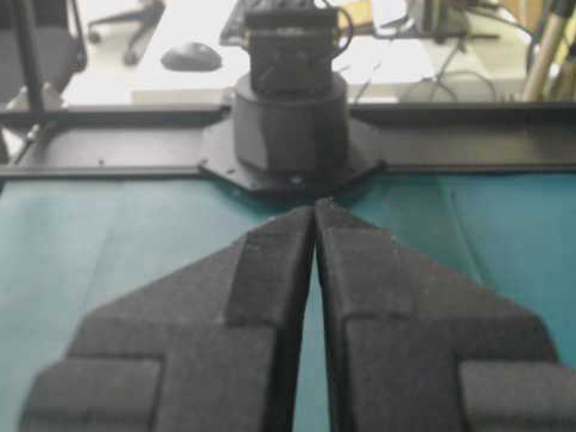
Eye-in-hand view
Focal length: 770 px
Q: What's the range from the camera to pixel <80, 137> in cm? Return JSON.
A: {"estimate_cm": 88.2}
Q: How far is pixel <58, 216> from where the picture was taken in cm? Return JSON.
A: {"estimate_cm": 73.2}
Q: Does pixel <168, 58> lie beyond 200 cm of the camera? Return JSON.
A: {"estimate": false}
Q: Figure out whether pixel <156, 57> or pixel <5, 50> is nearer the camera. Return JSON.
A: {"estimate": "pixel <156, 57>"}
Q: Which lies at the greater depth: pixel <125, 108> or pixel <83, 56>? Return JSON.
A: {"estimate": "pixel <83, 56>"}
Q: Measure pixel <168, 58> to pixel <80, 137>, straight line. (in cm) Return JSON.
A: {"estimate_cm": 32.5}
